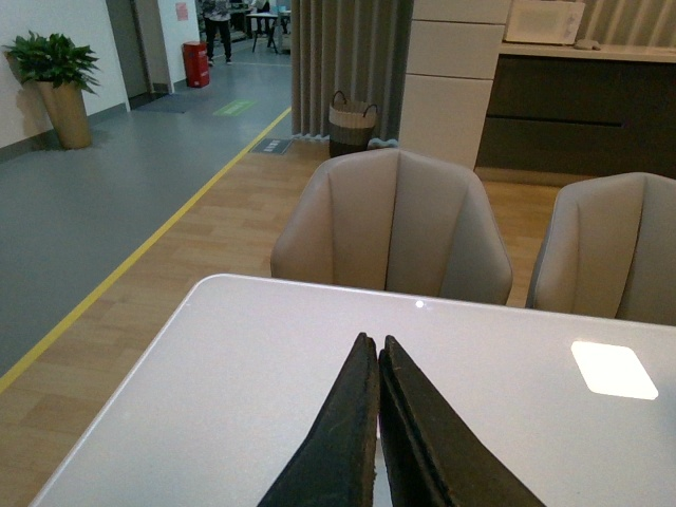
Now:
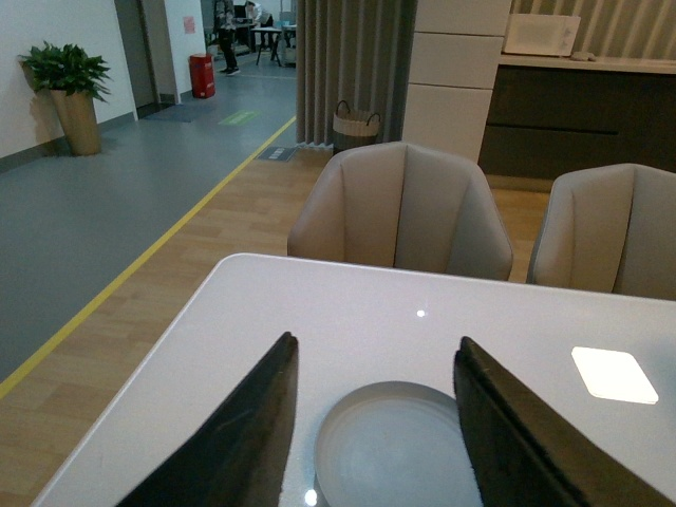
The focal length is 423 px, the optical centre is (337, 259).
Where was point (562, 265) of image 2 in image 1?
[565, 284]
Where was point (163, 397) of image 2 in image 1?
[122, 453]
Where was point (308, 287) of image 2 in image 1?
[291, 313]
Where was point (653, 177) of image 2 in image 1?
[665, 188]
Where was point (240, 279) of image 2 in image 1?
[217, 303]
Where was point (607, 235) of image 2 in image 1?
[615, 249]
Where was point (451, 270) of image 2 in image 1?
[446, 287]
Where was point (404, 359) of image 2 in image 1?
hidden
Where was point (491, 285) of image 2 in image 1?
[489, 309]
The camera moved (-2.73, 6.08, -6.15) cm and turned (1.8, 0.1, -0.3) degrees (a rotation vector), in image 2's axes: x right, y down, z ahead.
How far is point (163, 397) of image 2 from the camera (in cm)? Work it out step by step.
In image 1: (122, 453)
Lens distortion: small
Without the rotation = (122, 453) rotated by (-1.8, -0.1, 0.3) degrees = (117, 468)
Disparity in y = 468 − 397 = 71 px
Pixels from centre = 468 − 259 = 209 px
Depth = (focal length × move down − pixels from centre × move ahead) / disparity = (423 × 6.08 − 209 × (-6.15)) / 71 = (2571.84 − (-1285.35)) / 71 = 3857.19 / 71 = 54.3 cm
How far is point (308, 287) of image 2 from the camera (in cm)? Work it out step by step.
In image 1: (291, 313)
Lens distortion: small
Without the rotation = (291, 313) rotated by (-1.8, -0.1, 0.3) degrees = (290, 326)
Disparity in y = 326 − 287 = 39 px
Pixels from centre = 326 − 259 = 67 px
Depth = (focal length × move down − pixels from centre × move ahead) / disparity = (423 × 6.08 − 67 × (-6.15)) / 39 = (2571.84 − (-412.05)) / 39 = 2983.89 / 39 = 76.5 cm
